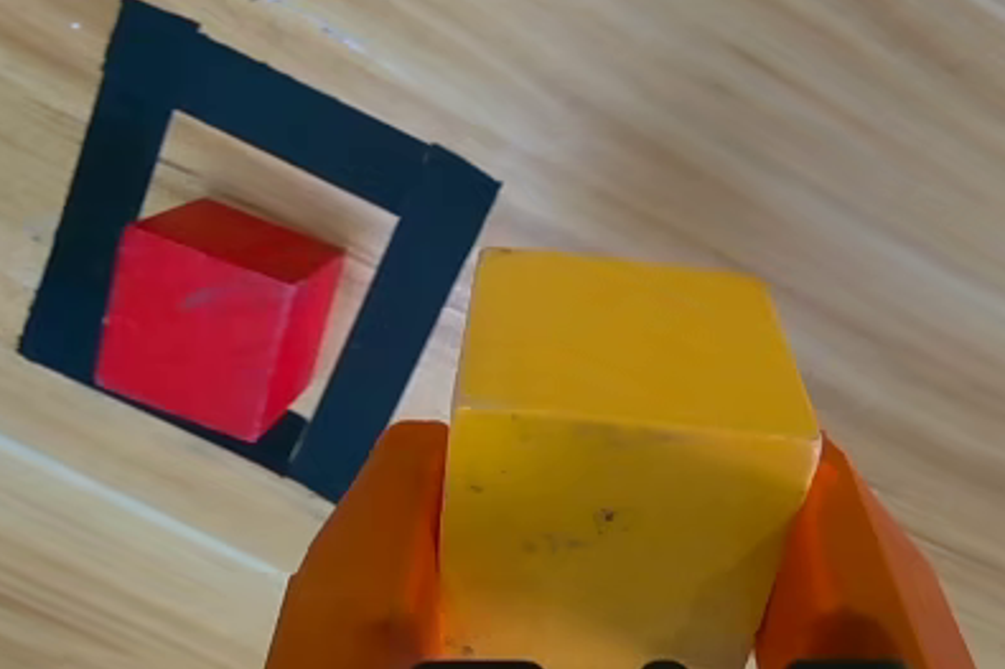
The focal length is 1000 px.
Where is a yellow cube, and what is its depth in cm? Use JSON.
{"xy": [616, 459], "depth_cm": 12.0}
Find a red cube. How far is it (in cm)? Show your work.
Pixel: (209, 316)
Edge pixels: (112, 282), (319, 351)
Apparent size = √((319 - 112)² + (351 - 282)²) = 218 px
Real size ≈ 5.2 cm
Distance from the camera = focal length × real size / apparent size = 1000 × 5.2 / 218 = 23.9 cm
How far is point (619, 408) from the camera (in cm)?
12.0
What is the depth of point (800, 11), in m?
0.227
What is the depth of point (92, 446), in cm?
28.2
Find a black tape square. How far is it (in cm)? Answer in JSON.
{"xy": [395, 306], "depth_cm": 26.0}
